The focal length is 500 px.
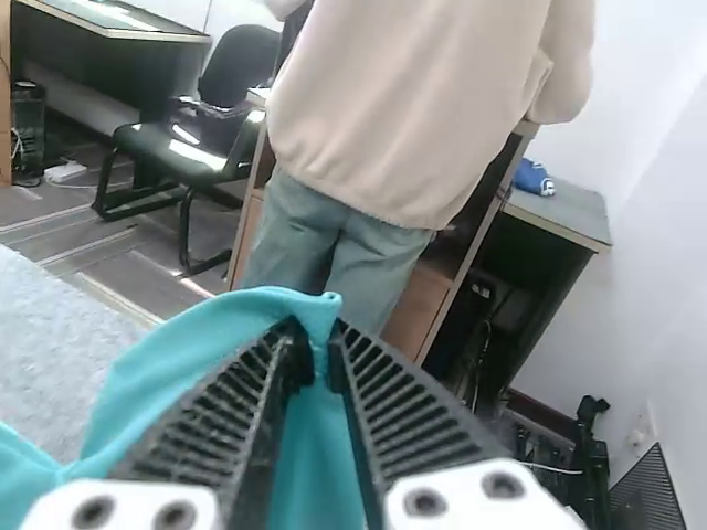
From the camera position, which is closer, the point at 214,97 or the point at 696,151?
the point at 696,151

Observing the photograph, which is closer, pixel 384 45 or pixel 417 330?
pixel 384 45

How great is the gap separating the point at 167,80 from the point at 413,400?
231.8 centimetres

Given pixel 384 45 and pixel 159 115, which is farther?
pixel 159 115

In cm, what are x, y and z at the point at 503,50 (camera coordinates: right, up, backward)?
(21.5, 28.8, -69.6)

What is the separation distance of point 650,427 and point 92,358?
58.01 inches

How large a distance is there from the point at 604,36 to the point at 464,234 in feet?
2.918

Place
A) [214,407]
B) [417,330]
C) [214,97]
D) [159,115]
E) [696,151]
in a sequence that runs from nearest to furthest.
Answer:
1. [214,407]
2. [417,330]
3. [696,151]
4. [214,97]
5. [159,115]

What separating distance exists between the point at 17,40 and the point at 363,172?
1.968m

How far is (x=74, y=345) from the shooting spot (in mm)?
448

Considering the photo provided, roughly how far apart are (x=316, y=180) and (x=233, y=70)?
1.244m

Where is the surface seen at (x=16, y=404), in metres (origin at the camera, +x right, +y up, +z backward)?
(-0.251, -0.111, -0.381)

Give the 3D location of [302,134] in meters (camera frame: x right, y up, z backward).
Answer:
(-0.074, 0.204, -0.823)

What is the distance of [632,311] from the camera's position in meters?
1.528

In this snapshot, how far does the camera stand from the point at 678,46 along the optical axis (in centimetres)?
143.1

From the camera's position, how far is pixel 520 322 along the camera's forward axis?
68.84 inches

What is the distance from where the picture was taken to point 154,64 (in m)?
2.108

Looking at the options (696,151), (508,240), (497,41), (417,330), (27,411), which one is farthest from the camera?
(508,240)

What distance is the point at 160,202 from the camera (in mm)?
2160

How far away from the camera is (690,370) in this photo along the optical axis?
1296 mm

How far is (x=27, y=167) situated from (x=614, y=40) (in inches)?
85.66

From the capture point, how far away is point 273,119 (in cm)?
83.9

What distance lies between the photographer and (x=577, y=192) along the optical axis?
5.644 feet
